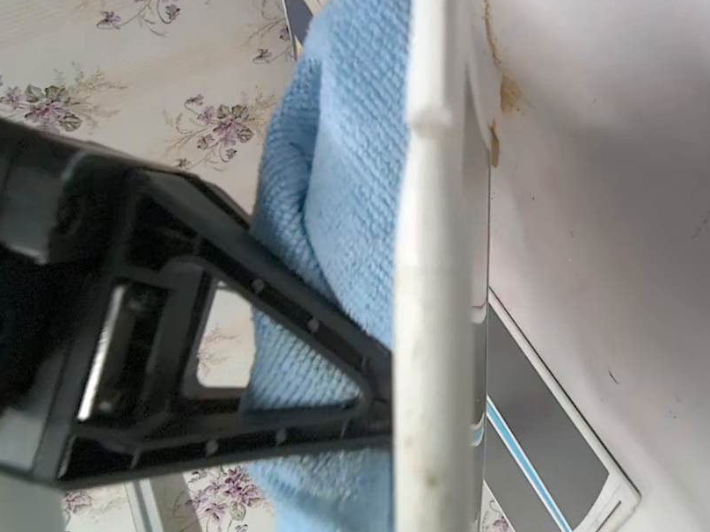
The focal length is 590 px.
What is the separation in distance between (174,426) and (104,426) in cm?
1.5

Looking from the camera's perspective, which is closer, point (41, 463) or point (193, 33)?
point (41, 463)

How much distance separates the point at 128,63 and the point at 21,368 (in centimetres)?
70.7

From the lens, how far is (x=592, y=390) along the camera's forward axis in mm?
335

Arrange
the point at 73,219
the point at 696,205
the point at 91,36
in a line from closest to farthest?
the point at 73,219
the point at 696,205
the point at 91,36

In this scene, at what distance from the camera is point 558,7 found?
22.9 cm

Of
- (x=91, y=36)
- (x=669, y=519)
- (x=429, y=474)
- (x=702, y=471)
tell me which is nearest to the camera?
(x=429, y=474)

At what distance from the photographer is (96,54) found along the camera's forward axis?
0.731 meters

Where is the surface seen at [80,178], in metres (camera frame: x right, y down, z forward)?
(-0.047, -0.014, 0.112)

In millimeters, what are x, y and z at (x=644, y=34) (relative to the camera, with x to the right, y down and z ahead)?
(100, -75, 192)

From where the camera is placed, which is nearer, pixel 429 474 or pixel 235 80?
pixel 429 474

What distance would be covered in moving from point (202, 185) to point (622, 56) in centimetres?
15.9

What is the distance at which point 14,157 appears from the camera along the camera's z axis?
0.353 feet

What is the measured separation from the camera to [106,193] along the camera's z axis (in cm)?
11.9

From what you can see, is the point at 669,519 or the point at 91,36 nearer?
the point at 669,519

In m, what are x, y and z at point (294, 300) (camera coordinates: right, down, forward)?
(-0.012, 0.007, 0.127)

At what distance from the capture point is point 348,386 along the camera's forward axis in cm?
12.9

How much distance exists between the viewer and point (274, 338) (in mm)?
131

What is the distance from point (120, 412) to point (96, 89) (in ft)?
2.354

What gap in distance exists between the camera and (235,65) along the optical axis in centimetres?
80.3

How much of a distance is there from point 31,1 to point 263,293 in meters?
0.676

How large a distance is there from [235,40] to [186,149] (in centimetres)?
16.4

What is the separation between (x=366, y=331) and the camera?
0.125 meters
